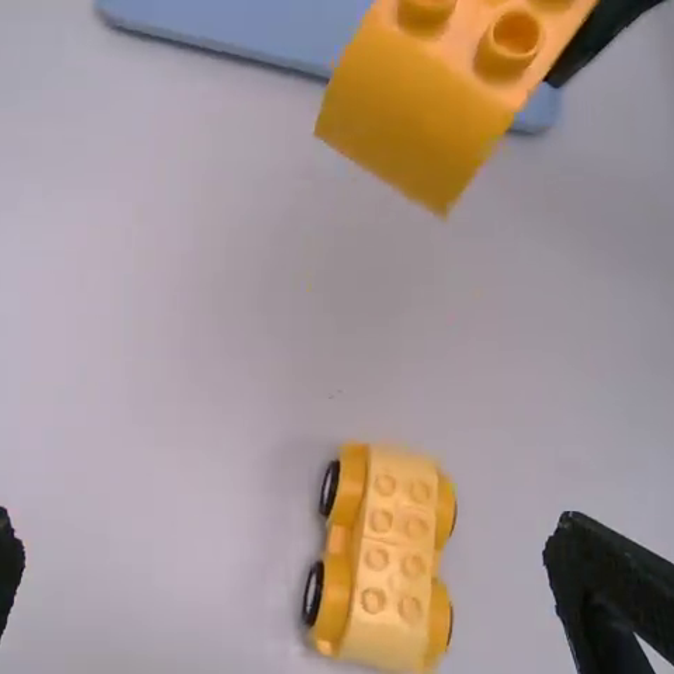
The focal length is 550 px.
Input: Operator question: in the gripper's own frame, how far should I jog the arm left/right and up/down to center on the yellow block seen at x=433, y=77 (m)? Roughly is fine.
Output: right 0.03m, up 0.07m
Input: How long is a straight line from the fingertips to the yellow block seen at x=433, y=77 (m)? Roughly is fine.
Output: 0.08m
